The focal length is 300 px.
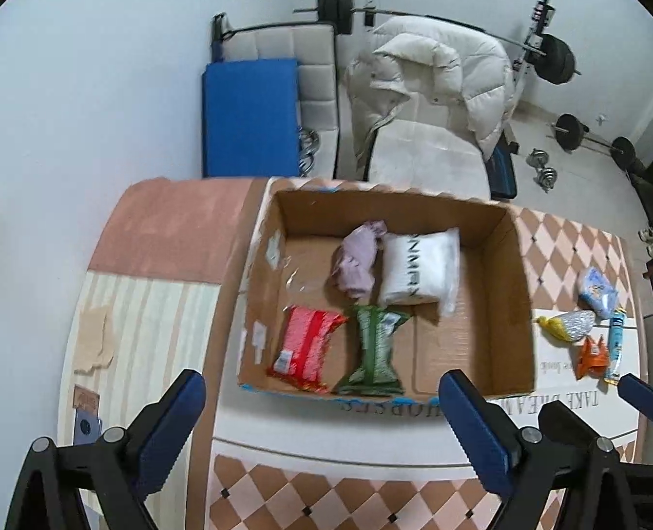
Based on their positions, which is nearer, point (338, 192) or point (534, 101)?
point (338, 192)

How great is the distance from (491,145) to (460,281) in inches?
33.28

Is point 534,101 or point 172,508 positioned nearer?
point 172,508

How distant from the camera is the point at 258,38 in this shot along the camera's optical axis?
2.469 ft

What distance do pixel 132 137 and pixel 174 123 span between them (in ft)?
0.59

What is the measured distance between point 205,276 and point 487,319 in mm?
454

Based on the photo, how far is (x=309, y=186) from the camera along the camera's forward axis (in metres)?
0.53

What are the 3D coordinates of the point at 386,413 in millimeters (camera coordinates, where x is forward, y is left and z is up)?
(364, -82, -201)

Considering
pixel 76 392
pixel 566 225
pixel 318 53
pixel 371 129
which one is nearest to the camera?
pixel 76 392

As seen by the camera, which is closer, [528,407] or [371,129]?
[528,407]

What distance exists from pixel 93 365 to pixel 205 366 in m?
0.24

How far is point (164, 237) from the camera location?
50.1 cm

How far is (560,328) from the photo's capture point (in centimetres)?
36.6

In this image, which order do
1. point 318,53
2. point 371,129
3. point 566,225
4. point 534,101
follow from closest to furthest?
point 566,225 → point 318,53 → point 371,129 → point 534,101

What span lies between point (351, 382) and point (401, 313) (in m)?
0.11

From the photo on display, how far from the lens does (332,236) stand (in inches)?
18.68

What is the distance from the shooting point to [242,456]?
342 millimetres

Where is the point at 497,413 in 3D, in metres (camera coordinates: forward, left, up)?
(0.075, -0.055, -0.046)

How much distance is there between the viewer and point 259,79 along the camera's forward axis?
78.4 centimetres

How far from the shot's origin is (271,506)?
1.011ft

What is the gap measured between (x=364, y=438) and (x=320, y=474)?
3.11 inches

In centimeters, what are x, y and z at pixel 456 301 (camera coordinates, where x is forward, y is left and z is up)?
(42.0, -19.7, -5.2)

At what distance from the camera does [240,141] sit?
2.793ft
